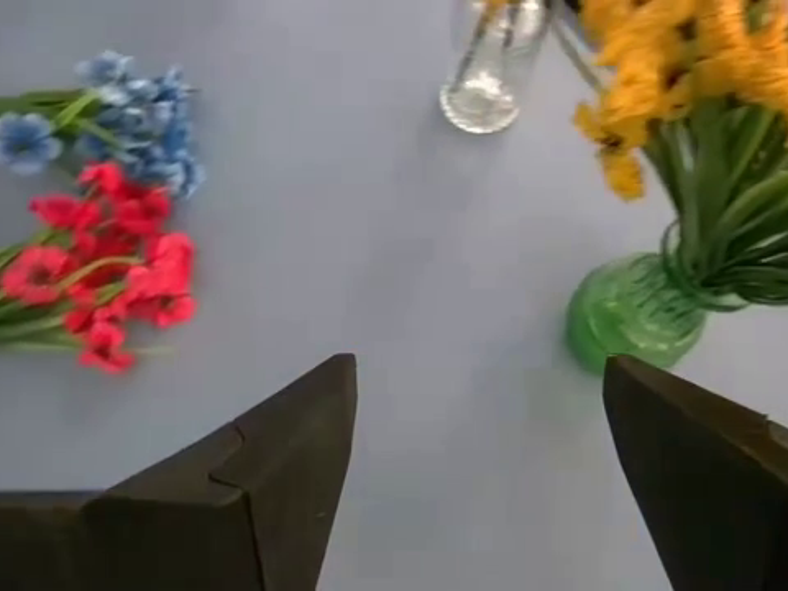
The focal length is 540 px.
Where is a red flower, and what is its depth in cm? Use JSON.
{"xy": [43, 263], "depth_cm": 30.2}
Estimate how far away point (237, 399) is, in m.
0.329
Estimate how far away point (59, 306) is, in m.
0.313
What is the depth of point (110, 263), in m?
0.315
